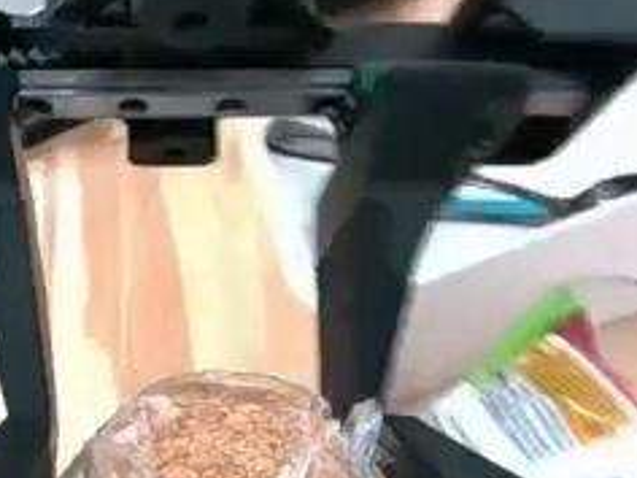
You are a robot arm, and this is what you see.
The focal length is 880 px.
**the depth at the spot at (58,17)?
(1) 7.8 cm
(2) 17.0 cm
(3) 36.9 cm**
2

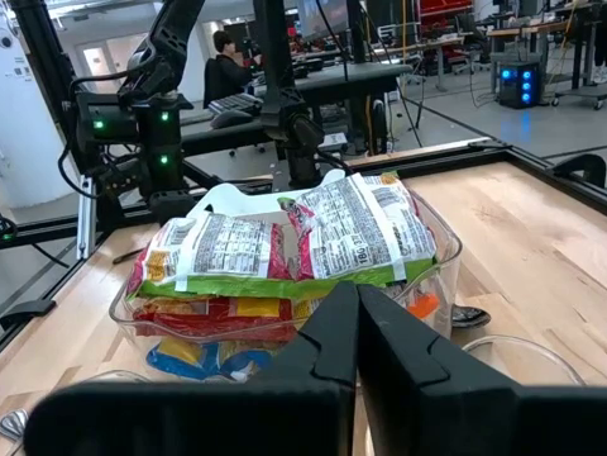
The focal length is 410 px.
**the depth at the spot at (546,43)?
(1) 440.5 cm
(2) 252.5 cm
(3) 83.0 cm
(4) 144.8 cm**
1

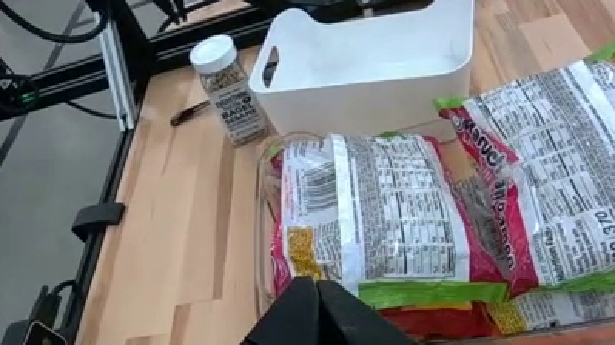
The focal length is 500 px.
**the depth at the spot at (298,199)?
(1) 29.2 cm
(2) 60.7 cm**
1

